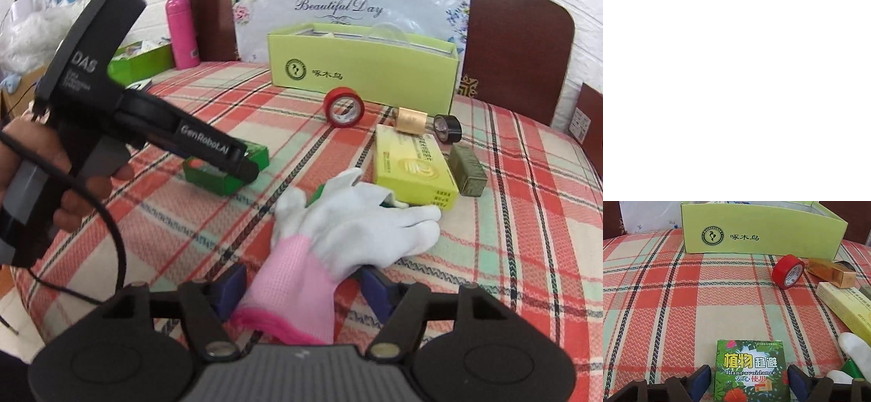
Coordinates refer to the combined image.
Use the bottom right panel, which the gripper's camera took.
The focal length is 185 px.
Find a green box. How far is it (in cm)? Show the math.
Position in the image: (751, 375)
Opposite edges: (714, 375), (787, 376)
Size in the image = √((787 - 714)² + (376 - 375)²) = 73 px
Actual size ≈ 5.4 cm
Distance = focal length × actual size / size in the image = 185 × 5.4 / 73 = 13.7 cm
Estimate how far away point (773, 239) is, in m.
0.280
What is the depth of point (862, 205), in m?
0.364
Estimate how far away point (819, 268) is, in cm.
26.2
